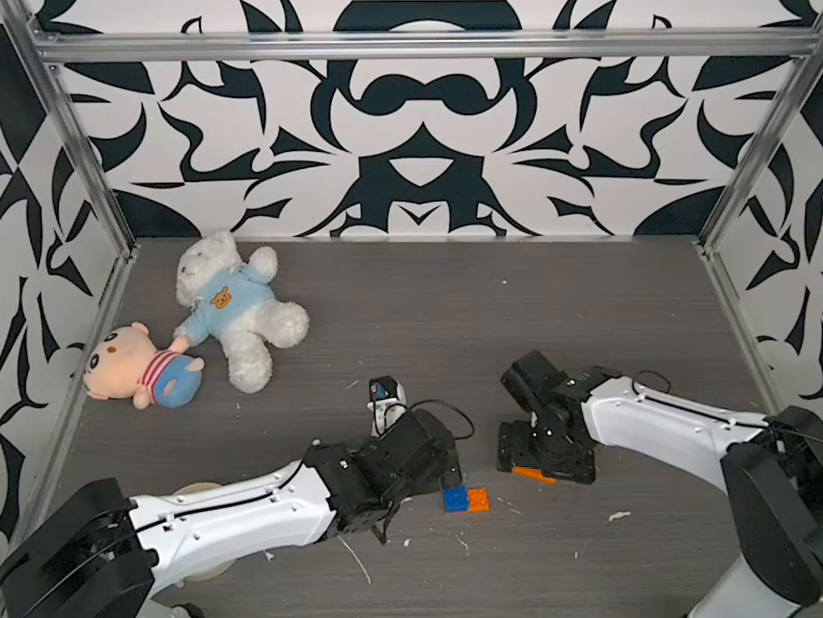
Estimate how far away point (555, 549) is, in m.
0.86
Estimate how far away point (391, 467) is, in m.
0.63
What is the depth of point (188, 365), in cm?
96.8
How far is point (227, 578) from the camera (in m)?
0.83
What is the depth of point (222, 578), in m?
0.82
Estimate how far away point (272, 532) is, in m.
0.52
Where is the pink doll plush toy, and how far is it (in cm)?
(171, 378), 93.7 cm
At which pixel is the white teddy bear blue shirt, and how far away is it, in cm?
(245, 317), 101.6 cm
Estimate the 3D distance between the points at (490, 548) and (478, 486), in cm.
8.5
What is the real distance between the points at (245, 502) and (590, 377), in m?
0.39
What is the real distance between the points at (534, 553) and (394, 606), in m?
0.21
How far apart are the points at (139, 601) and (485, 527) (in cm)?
56.3
